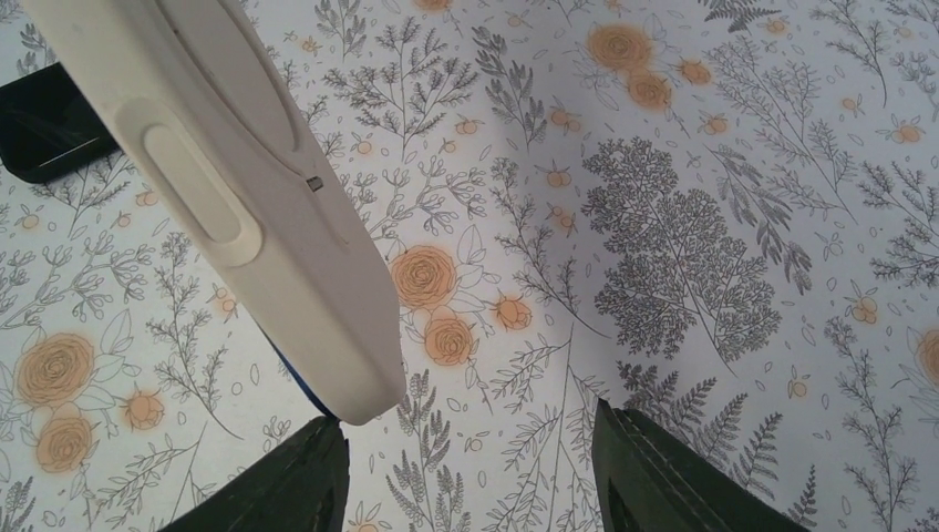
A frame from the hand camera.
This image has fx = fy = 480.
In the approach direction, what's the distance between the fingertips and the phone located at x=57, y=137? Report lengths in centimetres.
The fingertips would come level with the phone located at x=57, y=137 after a forward move of 21.8 centimetres.
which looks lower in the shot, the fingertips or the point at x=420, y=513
In the shot, the point at x=420, y=513 appears lower than the fingertips.
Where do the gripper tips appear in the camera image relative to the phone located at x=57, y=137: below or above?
In the camera image, the gripper tips are below the phone located at x=57, y=137.
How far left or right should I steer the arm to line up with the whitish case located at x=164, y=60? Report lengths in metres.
Seen from the wrist camera, the whitish case located at x=164, y=60 is offset from the fingertips by 0.047 metres left.
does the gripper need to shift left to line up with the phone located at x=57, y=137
Yep.
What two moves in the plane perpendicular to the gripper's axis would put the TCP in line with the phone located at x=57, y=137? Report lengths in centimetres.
The alignment correction needed for the phone located at x=57, y=137 in the tool frame is 26.3 centimetres left and 2.1 centimetres up.
